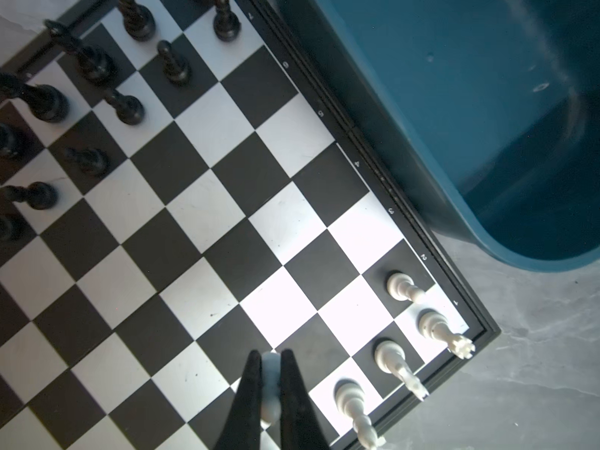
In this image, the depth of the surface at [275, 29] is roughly 15.2cm.
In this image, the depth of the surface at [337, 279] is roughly 16.4cm.
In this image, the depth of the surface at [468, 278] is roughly 20.0cm.
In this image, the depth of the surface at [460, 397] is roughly 20.4cm.
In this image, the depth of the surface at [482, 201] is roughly 19.1cm.
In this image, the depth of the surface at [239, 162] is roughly 15.3cm.
